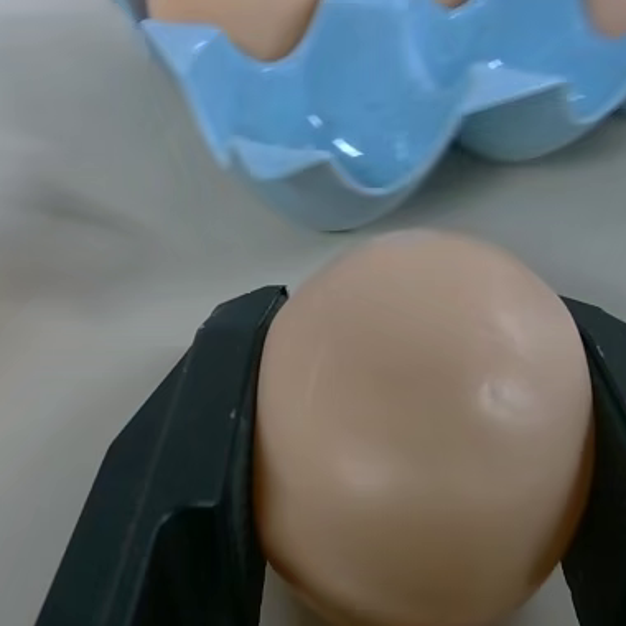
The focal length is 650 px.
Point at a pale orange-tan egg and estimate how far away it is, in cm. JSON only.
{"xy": [422, 432], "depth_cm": 6.4}
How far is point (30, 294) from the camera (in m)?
0.121
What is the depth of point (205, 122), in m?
0.122
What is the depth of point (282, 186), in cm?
10.1
